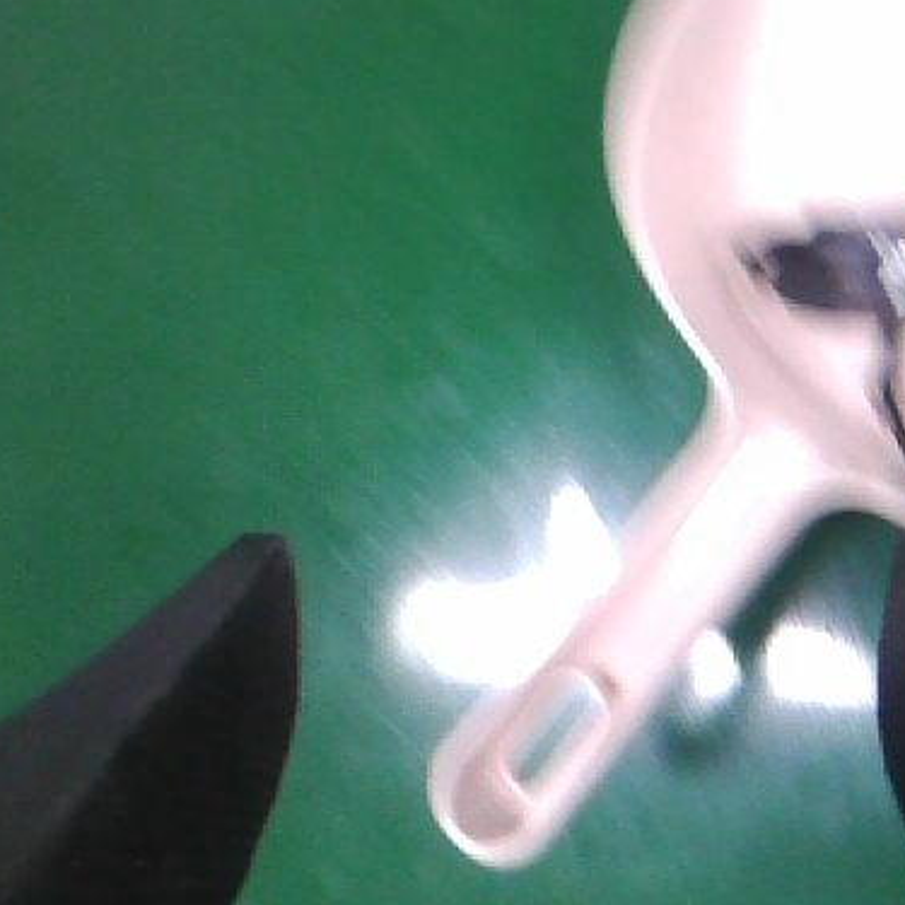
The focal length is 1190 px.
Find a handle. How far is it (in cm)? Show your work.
Position in the image: (524, 758)
Edges: (455, 840), (792, 433)
Span in pixels = √((792 - 455)² + (840 - 433)²) = 528 px
Actual span ≈ 12.8 cm
Distance from the camera = focal length × actual span / span in pixels = 1190 × 12.8 / 528 = 28.8 cm
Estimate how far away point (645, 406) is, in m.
0.382
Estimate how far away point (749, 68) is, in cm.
38.6
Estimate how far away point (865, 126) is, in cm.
37.2
